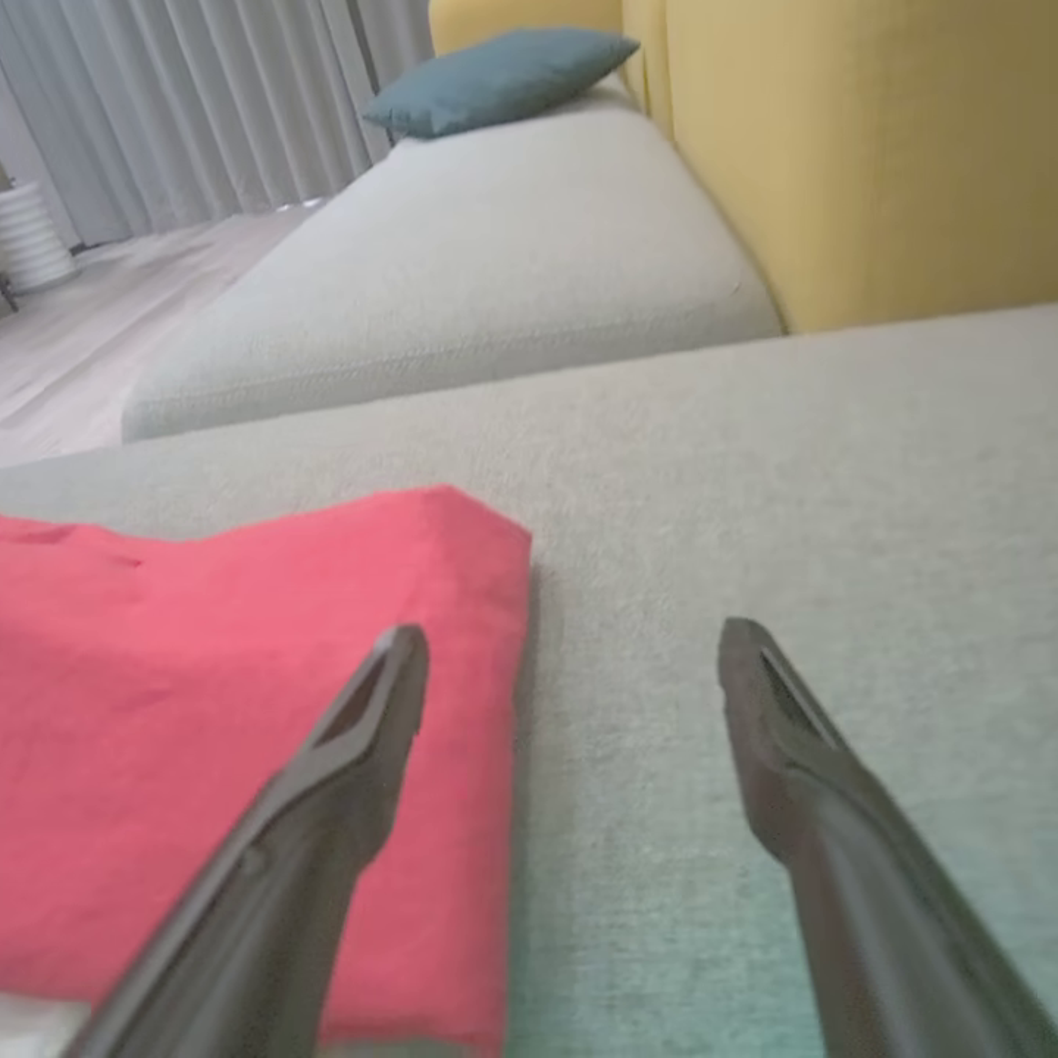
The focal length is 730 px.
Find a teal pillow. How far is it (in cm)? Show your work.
Position in the image: (525, 71)
Endpoints: (380, 124), (623, 36)
Size in the image = sqrt((623 - 380)^2 + (124 - 36)^2) = 258 px
Actual size: about 53.1 cm
Distance from the camera = focal length * actual size / size in the image = 730 * 53.1 / 258 = 150.2 cm
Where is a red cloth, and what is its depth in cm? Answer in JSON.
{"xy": [74, 678], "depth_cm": 15.4}
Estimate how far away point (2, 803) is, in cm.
14.6
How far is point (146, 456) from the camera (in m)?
0.38
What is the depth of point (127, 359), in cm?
187.0
